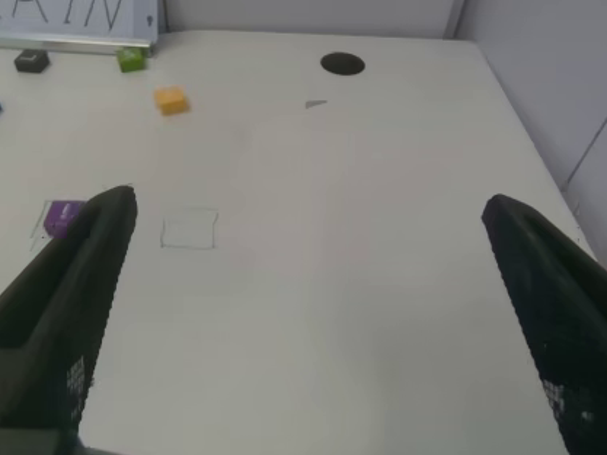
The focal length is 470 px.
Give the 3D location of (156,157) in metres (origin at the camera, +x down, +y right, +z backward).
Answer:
(-0.071, -0.151, -0.474)

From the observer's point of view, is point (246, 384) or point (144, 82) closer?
point (246, 384)

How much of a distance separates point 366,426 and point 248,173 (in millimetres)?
261

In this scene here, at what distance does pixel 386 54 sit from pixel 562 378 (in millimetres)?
618

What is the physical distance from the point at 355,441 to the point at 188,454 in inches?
4.17

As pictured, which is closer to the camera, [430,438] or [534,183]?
[430,438]

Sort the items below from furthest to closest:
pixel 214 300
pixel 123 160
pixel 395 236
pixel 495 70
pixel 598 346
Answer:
pixel 495 70 > pixel 123 160 > pixel 395 236 > pixel 214 300 > pixel 598 346

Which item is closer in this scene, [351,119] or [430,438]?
[430,438]

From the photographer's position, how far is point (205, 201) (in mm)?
438

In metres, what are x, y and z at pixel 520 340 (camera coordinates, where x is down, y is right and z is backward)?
(0.085, 0.162, -0.365)

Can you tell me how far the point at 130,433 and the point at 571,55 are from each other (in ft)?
1.742

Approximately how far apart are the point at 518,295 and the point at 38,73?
623 millimetres

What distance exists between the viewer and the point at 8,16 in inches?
23.11

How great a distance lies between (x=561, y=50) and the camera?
511 mm

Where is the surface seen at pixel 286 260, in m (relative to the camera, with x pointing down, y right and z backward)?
(0.028, -0.015, -0.399)

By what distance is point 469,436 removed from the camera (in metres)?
0.313

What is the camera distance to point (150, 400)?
309 millimetres

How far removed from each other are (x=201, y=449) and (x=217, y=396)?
0.036m

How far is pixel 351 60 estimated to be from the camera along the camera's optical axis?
63.3 centimetres

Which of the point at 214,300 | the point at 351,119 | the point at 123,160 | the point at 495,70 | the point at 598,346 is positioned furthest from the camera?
the point at 495,70

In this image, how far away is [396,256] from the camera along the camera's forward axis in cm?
41.3

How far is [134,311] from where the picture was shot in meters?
0.354

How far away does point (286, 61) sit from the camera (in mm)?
620
